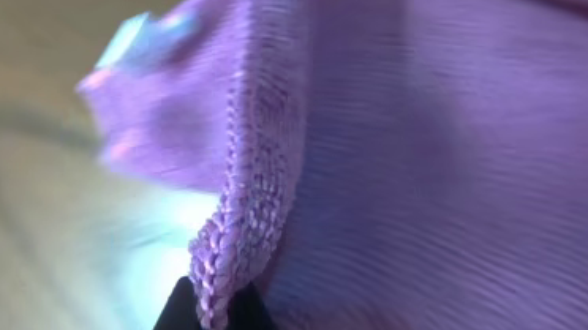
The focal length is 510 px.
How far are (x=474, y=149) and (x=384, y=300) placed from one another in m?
0.050

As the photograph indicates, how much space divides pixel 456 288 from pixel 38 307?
0.170 metres

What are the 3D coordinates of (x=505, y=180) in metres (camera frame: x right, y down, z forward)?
(0.056, 0.004, 0.150)

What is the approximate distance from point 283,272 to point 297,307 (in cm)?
1.0

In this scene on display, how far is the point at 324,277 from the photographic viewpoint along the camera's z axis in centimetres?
15.5

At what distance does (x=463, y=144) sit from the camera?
15.3 centimetres

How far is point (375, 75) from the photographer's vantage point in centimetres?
15.6

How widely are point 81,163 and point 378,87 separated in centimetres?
12.5

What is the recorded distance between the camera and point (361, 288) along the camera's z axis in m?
0.156

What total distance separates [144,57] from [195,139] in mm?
39

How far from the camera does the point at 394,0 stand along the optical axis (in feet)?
0.509

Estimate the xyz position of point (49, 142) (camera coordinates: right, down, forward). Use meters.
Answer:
(-0.106, -0.009, 0.210)

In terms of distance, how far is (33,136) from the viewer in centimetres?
21.3

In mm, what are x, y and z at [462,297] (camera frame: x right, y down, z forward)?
(45, 36, 153)

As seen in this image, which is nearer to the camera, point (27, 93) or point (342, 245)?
point (342, 245)

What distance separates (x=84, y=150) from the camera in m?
0.204

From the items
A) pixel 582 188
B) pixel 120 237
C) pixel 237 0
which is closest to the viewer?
pixel 582 188

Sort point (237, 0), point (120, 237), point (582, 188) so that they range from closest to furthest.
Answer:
point (582, 188), point (237, 0), point (120, 237)

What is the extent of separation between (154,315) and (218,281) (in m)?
0.123

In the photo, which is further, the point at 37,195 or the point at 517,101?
the point at 37,195

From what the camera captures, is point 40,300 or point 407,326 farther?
point 40,300

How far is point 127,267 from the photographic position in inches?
7.84

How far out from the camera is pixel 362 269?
0.156 meters
